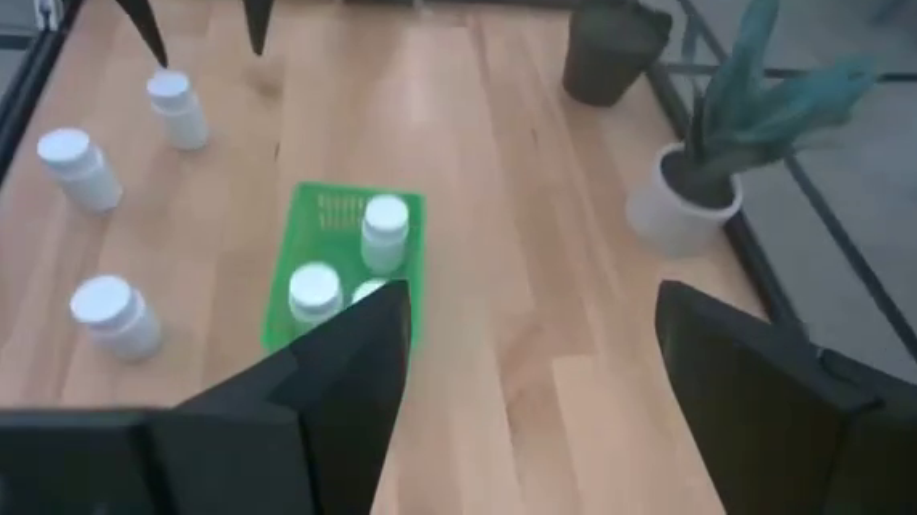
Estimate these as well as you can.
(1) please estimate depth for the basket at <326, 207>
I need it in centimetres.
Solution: 47.5 centimetres
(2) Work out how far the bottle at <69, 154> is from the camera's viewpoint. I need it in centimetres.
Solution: 41.3 centimetres
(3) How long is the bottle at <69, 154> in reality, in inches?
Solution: 3.0 inches
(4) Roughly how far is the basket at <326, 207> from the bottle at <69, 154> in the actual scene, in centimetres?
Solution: 20.3 centimetres
